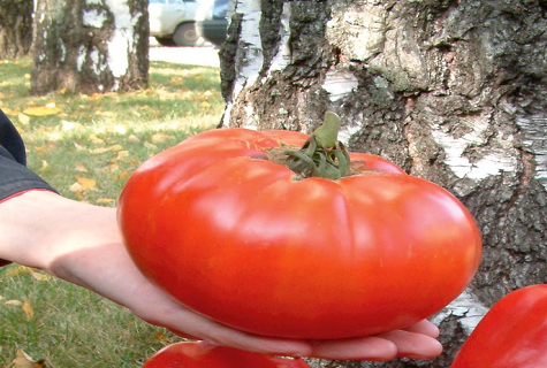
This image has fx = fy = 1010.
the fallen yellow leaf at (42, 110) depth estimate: 2.47 metres
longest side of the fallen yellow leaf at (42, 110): 0.09 metres
